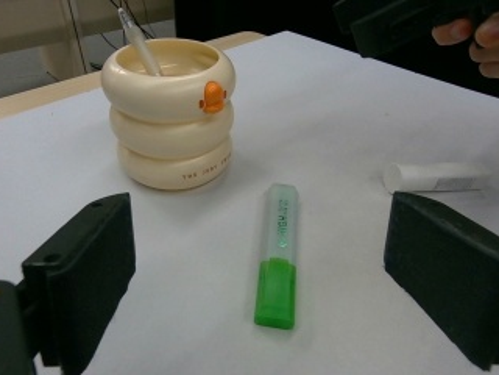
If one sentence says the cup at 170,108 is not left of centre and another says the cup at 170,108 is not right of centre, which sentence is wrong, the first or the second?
The first.
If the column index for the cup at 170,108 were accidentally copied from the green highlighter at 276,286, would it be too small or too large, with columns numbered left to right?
Too large.
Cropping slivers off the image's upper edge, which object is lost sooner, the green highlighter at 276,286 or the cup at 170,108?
The cup.
